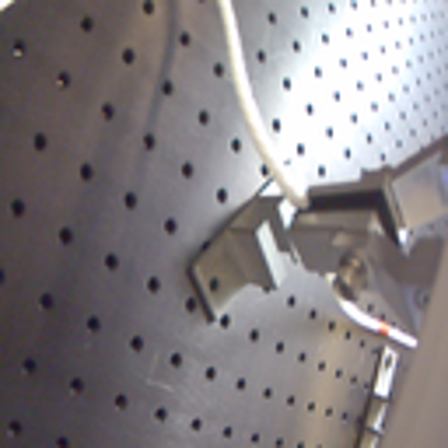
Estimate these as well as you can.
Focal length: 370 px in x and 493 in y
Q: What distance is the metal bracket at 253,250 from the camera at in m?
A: 0.199 m
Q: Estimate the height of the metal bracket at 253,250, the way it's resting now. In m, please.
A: 0.029 m
